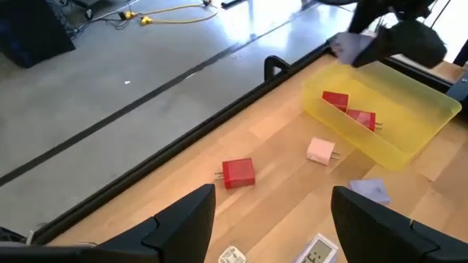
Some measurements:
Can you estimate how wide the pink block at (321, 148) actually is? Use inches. 1.7
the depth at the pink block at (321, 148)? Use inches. 19.6
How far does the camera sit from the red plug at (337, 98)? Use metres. 0.535
